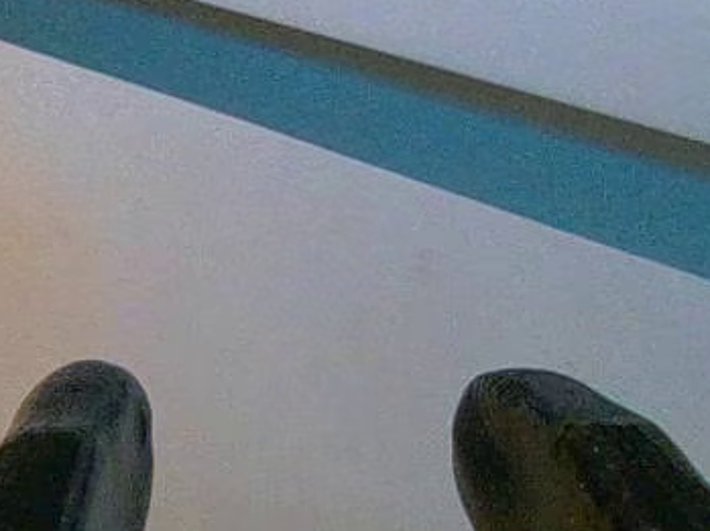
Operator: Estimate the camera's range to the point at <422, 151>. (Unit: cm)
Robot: It's about 25.9 cm away.
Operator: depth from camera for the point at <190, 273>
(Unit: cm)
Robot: The camera is 34.5 cm from the point at <190, 273>.
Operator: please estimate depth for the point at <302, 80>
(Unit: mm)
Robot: Estimated at 272 mm.
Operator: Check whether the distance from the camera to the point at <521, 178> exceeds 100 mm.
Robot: Yes.
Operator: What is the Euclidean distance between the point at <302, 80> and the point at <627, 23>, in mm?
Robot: 104 mm
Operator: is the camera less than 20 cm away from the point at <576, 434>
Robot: Yes.
